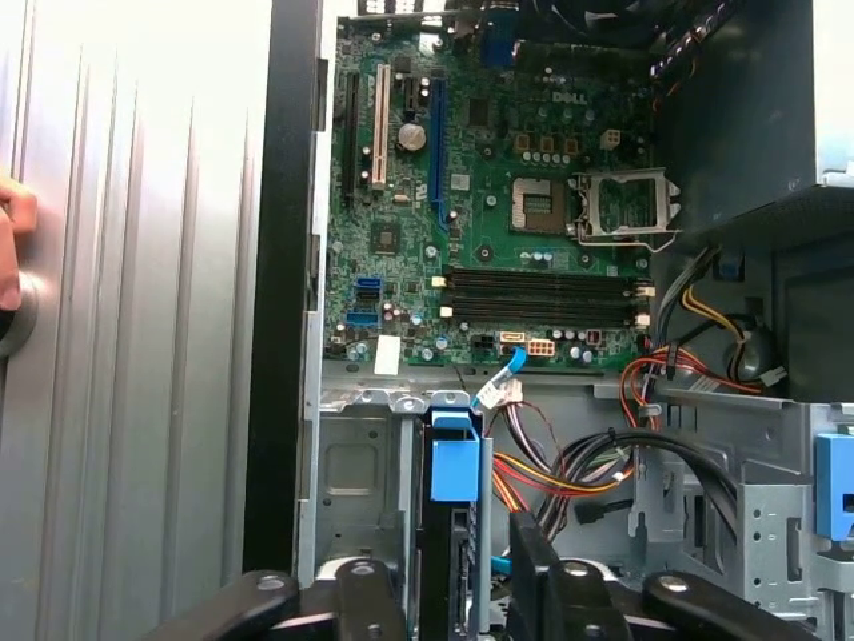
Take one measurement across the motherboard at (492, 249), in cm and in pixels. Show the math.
Real size: about 22.2 cm
Opposite edges: (488, 363), (501, 64)
Size in pixels = sqrt((501 - 488)^2 + (363 - 64)^2) = 299 px
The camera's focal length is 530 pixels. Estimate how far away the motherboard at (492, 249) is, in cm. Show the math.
Depth = focal length * real size / size in pixels = 530 * 22.2 / 299 = 39.4 cm
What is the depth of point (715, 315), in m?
0.342
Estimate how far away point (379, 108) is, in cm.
37.0
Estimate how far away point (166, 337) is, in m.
0.373
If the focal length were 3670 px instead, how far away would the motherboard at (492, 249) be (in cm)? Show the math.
Depth = focal length * real size / size in pixels = 3670 * 22.2 / 299 = 272.5 cm
